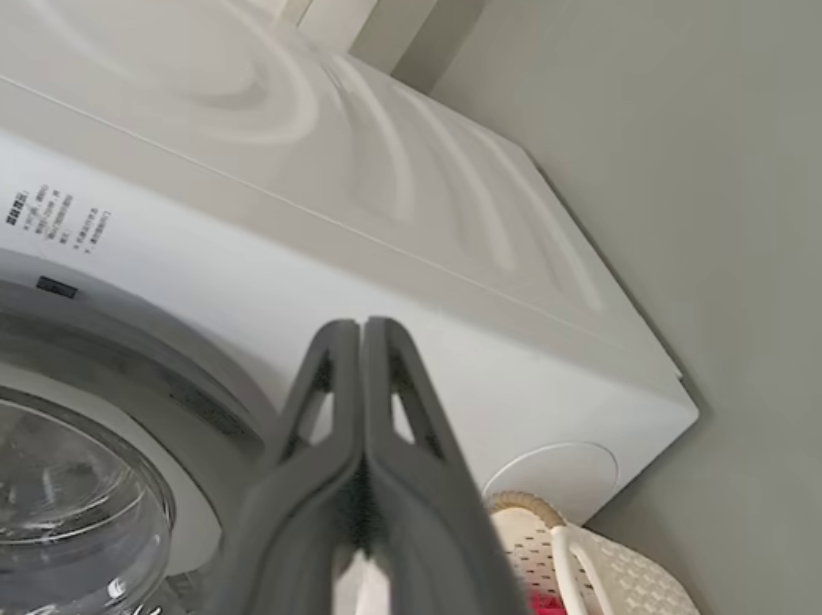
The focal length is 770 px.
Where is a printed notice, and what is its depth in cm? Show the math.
Location: (67, 223)
Edge pixels: (14, 198), (102, 237)
Span in pixels = √((102 - 14)² + (237 - 198)²) = 96 px
True span ≈ 5.0 cm
Depth = focal length × true span / span in pixels = 770 × 5.0 / 96 = 40.1 cm
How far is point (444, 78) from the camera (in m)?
1.226
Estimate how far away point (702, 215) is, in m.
0.658
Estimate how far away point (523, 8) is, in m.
1.077
